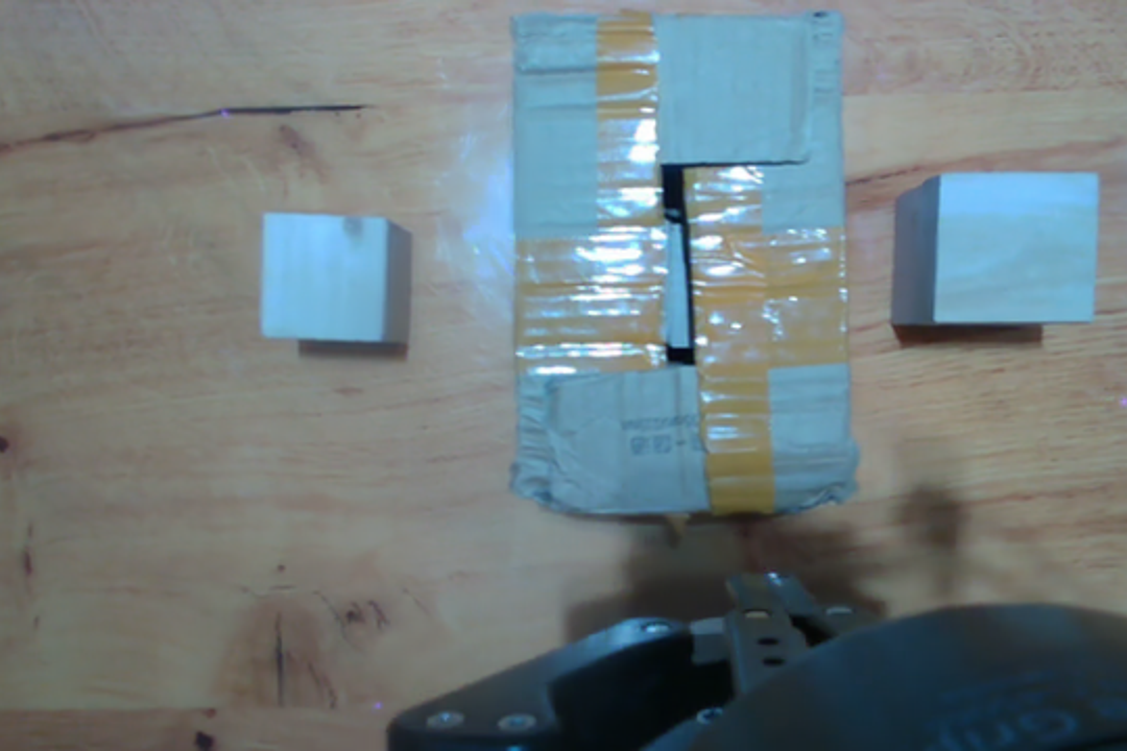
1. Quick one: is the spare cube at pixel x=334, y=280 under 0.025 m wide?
no
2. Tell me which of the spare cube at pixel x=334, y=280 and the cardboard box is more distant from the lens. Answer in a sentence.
Of the pair the spare cube at pixel x=334, y=280 and the cardboard box, the one farther out is the spare cube.
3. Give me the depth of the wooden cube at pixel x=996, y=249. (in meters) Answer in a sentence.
The camera is separated from the wooden cube at pixel x=996, y=249 by 0.365 m.
